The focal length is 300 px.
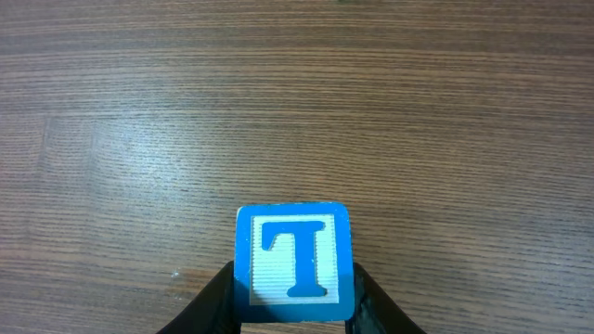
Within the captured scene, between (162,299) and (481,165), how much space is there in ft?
0.65

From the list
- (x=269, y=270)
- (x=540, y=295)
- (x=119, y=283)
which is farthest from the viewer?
(x=119, y=283)

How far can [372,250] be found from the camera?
166 mm

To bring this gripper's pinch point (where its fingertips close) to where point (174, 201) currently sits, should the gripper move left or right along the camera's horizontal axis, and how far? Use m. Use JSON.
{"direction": "left", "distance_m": 0.072}

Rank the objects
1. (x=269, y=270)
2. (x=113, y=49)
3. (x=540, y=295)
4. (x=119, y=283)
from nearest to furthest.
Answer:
(x=269, y=270) < (x=540, y=295) < (x=119, y=283) < (x=113, y=49)

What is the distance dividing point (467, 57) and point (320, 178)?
0.11m

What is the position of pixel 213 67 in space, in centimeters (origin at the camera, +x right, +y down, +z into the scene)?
(-5.2, -6.4, 19.5)

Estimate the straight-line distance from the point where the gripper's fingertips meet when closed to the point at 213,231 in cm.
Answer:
9.6

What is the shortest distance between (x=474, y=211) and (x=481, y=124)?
0.05 meters

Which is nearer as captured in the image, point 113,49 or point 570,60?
point 570,60

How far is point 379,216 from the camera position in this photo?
0.17m

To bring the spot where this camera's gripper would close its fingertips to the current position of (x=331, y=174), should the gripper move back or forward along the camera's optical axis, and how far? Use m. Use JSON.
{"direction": "forward", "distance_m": 0.081}

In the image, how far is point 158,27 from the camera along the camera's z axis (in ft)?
0.67

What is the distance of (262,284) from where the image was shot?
0.08 m

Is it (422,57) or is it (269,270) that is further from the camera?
(422,57)

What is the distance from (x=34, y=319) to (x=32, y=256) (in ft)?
0.12

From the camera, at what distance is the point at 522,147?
0.17 metres

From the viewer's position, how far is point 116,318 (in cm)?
17.6

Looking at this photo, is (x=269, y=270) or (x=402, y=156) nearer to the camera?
(x=269, y=270)

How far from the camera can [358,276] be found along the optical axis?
0.265 ft

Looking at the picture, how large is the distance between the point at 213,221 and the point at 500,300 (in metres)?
0.16

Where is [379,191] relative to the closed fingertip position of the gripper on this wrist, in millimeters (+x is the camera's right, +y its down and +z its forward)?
(49, -21, 76)

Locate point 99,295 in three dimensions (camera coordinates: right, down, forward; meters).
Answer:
(-0.117, 0.078, 0.180)

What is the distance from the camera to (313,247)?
82mm

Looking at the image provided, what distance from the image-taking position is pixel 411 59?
0.18 meters

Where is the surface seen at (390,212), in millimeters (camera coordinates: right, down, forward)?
(54, 26, 168)

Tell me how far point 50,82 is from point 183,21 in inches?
4.02
